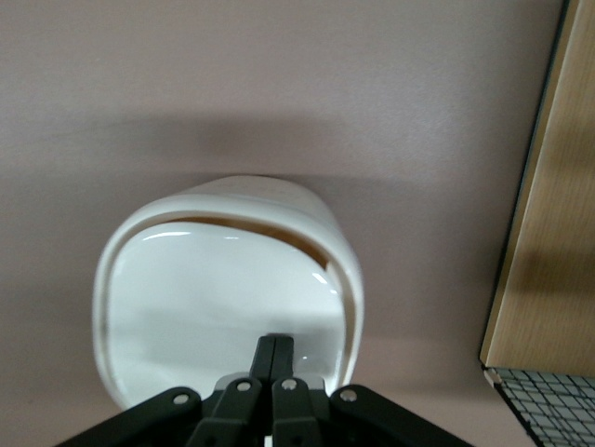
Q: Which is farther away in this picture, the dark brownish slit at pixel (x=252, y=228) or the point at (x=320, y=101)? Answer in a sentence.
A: Between the point at (x=320, y=101) and the dark brownish slit at pixel (x=252, y=228), the one that lies farther from the camera is the point at (x=320, y=101).
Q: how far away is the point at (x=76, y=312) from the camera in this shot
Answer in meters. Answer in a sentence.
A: The distance between the lens and the point at (x=76, y=312) is 0.324 meters.
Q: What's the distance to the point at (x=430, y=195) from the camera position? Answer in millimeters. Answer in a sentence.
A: In camera coordinates, the point at (x=430, y=195) has a depth of 288 millimeters.
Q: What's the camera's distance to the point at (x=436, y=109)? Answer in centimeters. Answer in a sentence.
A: The range from the camera to the point at (x=436, y=109) is 27.2 centimeters.
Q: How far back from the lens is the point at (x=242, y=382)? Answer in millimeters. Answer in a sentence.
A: The z-distance from the camera to the point at (x=242, y=382) is 110 millimeters.
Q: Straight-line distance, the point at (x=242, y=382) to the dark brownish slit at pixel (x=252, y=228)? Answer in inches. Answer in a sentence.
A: As the crow flies, the point at (x=242, y=382) to the dark brownish slit at pixel (x=252, y=228) is 2.7 inches.
